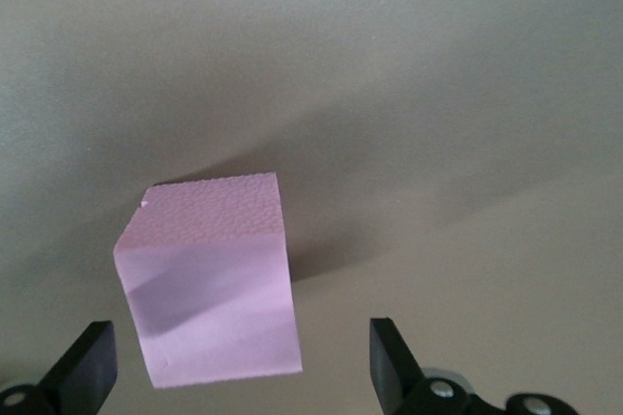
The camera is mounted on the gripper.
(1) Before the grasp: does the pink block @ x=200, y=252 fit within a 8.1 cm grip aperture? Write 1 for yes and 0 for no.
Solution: 1
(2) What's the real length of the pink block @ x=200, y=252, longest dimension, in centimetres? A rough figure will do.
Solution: about 8 cm
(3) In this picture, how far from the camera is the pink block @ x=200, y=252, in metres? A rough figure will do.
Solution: about 0.15 m
